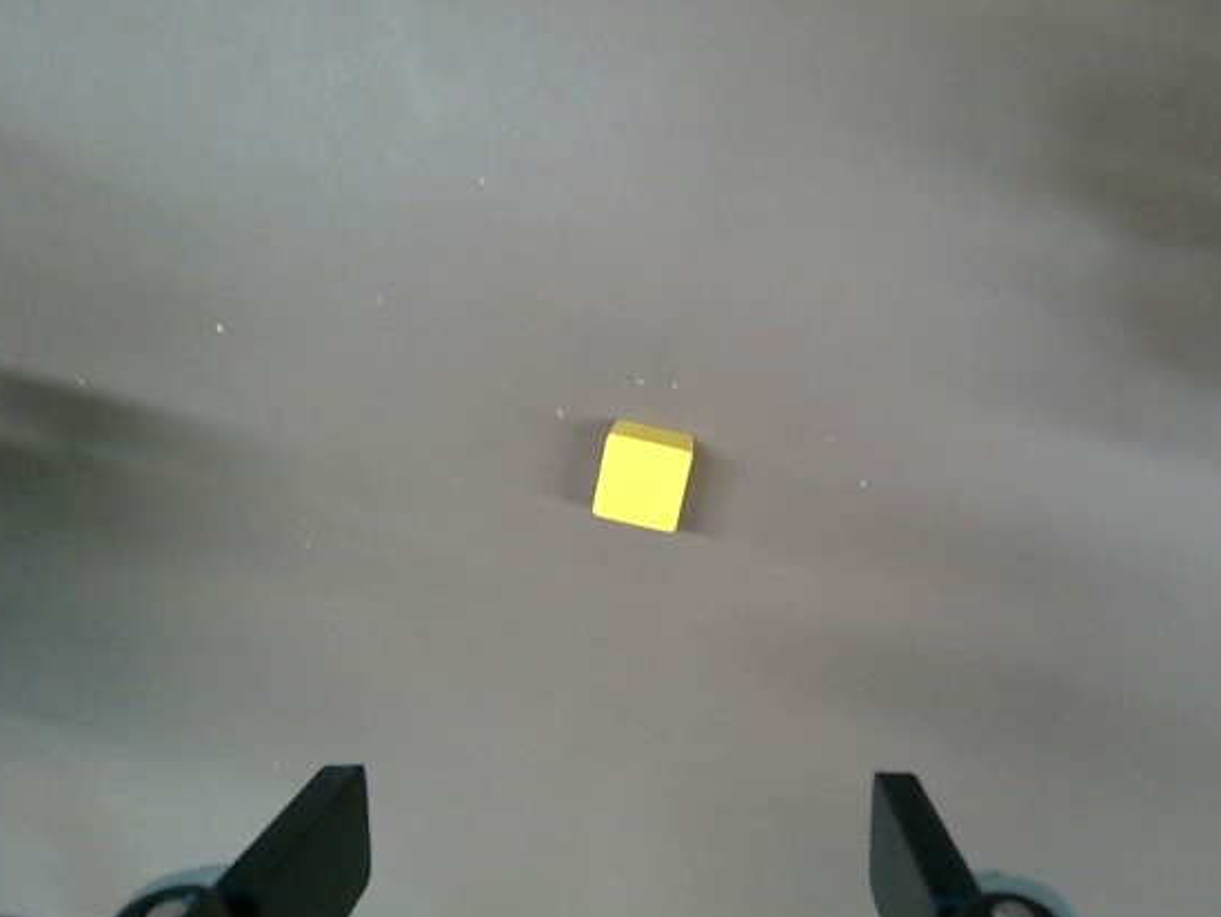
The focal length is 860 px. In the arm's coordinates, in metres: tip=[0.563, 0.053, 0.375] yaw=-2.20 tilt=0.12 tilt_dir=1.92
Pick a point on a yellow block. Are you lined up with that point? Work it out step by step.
Yellow block: pixel (647, 460)
Spot straight below the gripper: (701, 448)
Error right in the picture ≈ -0.029 m
Error up in the picture ≈ 0.001 m
Picture right, in the arm's axes = (cos(yaw), sin(yaw)) = (cos(-2.20), sin(-2.20)) = (-0.589, -0.808)
Picture up, in the arm's axes = (-sin(yaw), cos(yaw)) = (0.808, -0.589)
Move = error right · picture right + error up · picture up = -0.029 · (-0.589, -0.808) + 0.001 · (0.808, -0.589) = (0.018, 0.023) m
Target = tip + move = (0.563, 0.053) + (0.018, 0.023) = (0.581, 0.076) m
Length of the move = √(0.018² + 0.023²) = 0.029 m
Lined up (within 0.02 m)? 0.029 ≥ 0.02, so no
